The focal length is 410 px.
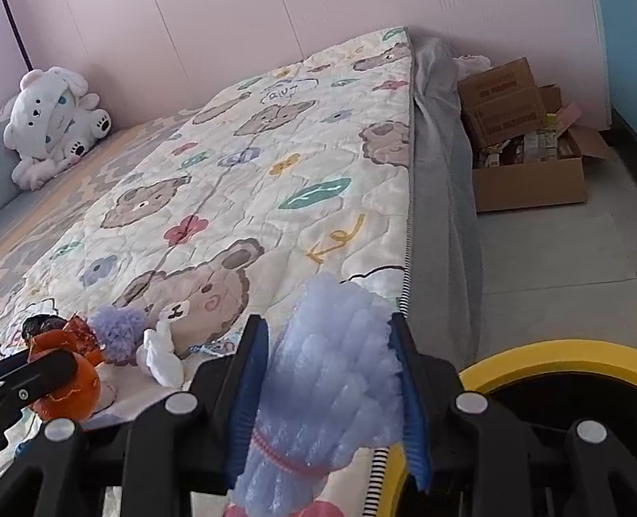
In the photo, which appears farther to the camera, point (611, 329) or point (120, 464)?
point (611, 329)

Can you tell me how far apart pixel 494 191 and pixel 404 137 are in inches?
30.56

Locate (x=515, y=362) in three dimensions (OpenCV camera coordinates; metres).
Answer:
(0.158, 0.088, 0.300)

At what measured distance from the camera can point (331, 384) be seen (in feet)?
0.31

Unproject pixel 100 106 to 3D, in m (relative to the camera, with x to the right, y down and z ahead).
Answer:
(-1.282, -0.856, 2.042)

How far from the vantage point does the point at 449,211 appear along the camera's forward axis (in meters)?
0.56

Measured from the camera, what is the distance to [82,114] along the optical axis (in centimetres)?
192.5

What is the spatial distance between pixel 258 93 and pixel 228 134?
0.41 metres

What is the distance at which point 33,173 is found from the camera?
70.33 inches

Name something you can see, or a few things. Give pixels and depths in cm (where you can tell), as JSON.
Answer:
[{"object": "peel", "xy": [75, 386], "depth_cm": 18.8}, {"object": "yellow-rimmed bin", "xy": [593, 363], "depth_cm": 27.2}, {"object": "lilac foam fruit net", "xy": [325, 388]}]

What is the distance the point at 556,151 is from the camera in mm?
1304

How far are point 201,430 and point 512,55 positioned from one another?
5.394 ft

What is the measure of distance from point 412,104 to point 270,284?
1.820 ft

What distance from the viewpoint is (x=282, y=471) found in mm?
102

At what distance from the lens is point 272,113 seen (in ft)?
3.56

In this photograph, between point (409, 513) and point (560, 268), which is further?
point (560, 268)

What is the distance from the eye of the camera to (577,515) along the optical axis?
0.05 metres

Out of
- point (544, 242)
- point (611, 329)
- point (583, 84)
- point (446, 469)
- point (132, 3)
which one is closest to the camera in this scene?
point (446, 469)
